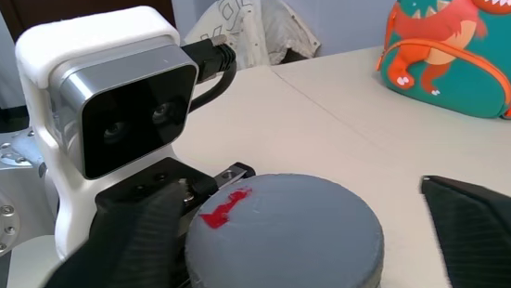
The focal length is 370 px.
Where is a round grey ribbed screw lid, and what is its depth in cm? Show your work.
Position in the image: (285, 247)
Edges: (186, 255), (382, 255)
Size in pixels = 382 − 186 = 196 px
Actual size ≈ 4.4 cm
Depth = focal length × actual size / size in pixels = 370 × 4.4 / 196 = 8.3 cm
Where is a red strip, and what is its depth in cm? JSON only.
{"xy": [217, 218], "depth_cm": 9.0}
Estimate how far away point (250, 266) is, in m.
0.079
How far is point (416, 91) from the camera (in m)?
0.541
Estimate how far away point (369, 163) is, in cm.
42.0
